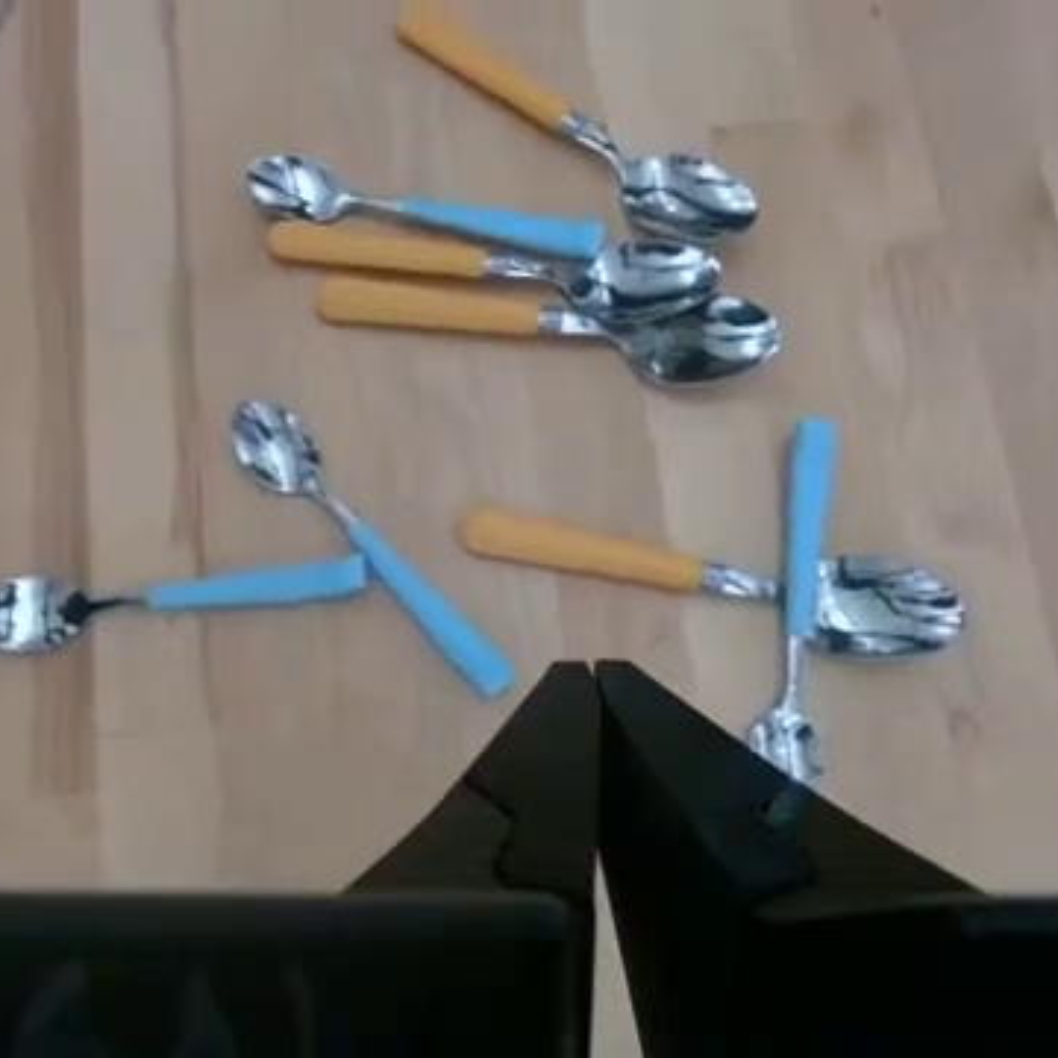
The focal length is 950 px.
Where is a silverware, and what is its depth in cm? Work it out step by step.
Position in the image: (277, 454)
Opposite edges: (237, 409), (511, 683)
Size in pixels = √((511 − 237)² + (683 − 409)²) = 387 px
True size ≈ 15.6 cm
Distance from the camera = focal length × true size ÷ size in pixels = 950 × 15.6 ÷ 387 = 38.3 cm
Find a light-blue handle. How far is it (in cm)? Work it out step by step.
Position in the image: (565, 236)
Opposite edges: (413, 220), (603, 240)
Size in pixels = √((603 − 413)² + (240 − 220)²) = 191 px
True size ≈ 8.3 cm
Distance from the camera = focal length × true size ÷ size in pixels = 950 × 8.3 ÷ 191 = 41.3 cm
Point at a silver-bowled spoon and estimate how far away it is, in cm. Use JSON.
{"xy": [30, 615], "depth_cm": 36.7}
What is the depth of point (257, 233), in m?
0.417
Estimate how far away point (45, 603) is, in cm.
37.1
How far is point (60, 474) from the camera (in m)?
0.396
